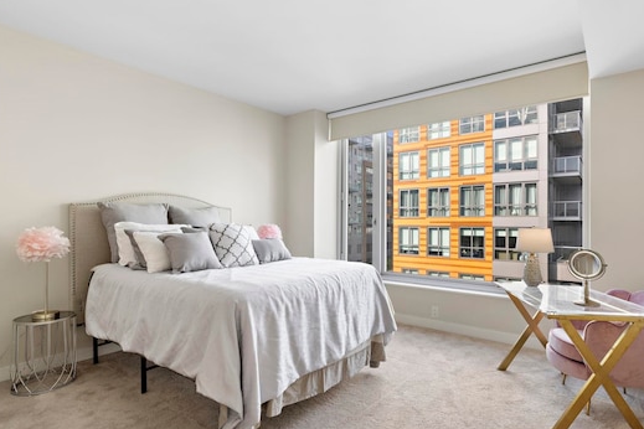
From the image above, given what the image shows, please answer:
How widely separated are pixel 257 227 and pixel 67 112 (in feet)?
6.89

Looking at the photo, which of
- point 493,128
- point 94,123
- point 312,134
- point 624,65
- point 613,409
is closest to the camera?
point 613,409

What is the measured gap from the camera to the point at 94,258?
121 inches

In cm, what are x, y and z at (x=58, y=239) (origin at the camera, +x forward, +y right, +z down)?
(258, -181, 18)

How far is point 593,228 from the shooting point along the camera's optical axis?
2814 millimetres

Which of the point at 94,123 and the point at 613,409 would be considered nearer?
the point at 613,409

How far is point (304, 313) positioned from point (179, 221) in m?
1.81

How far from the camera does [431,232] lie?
4.23 meters

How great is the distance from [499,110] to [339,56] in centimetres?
157

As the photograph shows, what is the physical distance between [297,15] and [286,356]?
216 centimetres

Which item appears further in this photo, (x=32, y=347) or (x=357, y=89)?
(x=357, y=89)

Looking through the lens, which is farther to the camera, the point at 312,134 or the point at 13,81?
the point at 312,134

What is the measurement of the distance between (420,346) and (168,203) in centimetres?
267

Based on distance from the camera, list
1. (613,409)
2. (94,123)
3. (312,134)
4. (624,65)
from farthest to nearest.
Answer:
(312,134) → (94,123) → (624,65) → (613,409)

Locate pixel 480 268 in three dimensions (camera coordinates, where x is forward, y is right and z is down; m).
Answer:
(3.85, 1.67, 0.57)

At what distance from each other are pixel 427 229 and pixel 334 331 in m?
2.35

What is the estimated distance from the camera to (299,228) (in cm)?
466

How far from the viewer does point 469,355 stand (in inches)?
120

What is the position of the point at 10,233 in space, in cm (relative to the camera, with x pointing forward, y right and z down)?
(270, -224, 14)

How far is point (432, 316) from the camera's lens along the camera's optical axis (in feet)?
12.6

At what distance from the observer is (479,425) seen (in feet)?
6.51

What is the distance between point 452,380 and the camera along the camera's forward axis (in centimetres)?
258

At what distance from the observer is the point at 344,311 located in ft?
7.84
